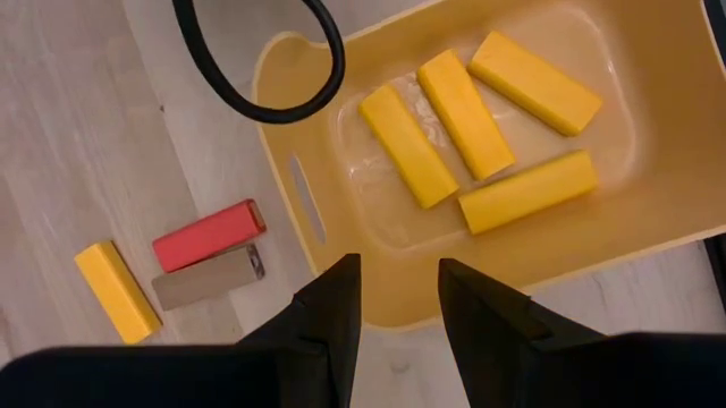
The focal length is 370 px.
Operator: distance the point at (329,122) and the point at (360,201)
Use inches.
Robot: 2.1 in.
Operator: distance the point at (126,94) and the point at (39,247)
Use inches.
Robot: 5.4 in.
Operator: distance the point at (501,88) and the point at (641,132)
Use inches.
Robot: 3.2 in.
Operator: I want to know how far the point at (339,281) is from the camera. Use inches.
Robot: 3.3 in.
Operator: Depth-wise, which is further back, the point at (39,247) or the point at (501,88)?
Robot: The point at (39,247).
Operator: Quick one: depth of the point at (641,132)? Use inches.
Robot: 8.1 in.
